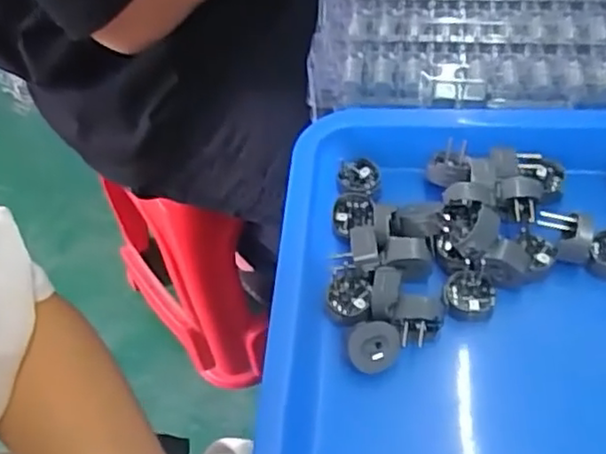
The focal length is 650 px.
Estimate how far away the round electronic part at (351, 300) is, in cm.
35.5
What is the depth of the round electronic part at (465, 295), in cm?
35.6
